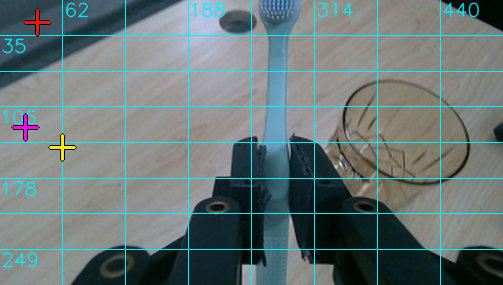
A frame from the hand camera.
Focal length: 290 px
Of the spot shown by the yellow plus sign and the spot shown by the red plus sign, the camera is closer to the spot shown by the yellow plus sign.
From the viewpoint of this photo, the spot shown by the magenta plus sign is 0.294 m away.
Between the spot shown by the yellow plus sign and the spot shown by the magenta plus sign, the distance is 0.053 m.
